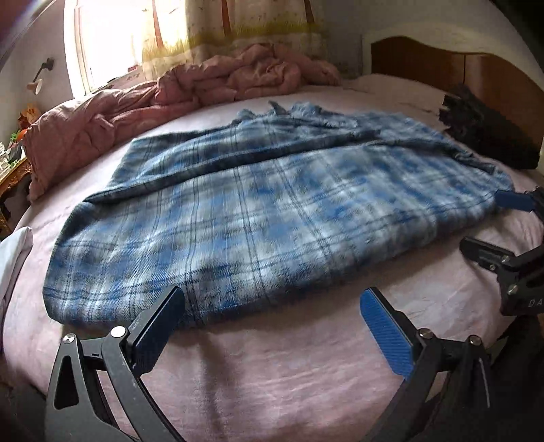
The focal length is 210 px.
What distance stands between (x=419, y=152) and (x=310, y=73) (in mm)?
895

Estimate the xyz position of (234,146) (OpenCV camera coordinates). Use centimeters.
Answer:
(-4.7, -10.4, 25.5)

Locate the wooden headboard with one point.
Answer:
[459, 68]

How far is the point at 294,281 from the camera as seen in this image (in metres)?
0.116

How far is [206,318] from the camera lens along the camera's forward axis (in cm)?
11.2

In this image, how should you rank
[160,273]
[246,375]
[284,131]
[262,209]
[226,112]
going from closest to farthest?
[246,375] < [160,273] < [262,209] < [284,131] < [226,112]

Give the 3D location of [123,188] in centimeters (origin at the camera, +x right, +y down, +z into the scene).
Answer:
(-17.0, -4.3, 19.5)

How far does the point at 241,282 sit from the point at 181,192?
0.409ft

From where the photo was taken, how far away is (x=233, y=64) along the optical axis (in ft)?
2.148

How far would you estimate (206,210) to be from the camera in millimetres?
178

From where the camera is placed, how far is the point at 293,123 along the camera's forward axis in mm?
315

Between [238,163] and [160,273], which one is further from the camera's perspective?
[238,163]

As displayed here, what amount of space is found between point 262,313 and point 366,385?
0.074 m

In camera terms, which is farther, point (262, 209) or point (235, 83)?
point (235, 83)

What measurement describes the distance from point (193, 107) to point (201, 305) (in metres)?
0.791

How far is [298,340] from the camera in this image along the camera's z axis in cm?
10.3

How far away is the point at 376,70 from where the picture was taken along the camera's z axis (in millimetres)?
1034

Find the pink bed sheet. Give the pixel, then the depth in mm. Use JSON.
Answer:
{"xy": [272, 367], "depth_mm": 93}

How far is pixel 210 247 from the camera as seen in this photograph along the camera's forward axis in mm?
144
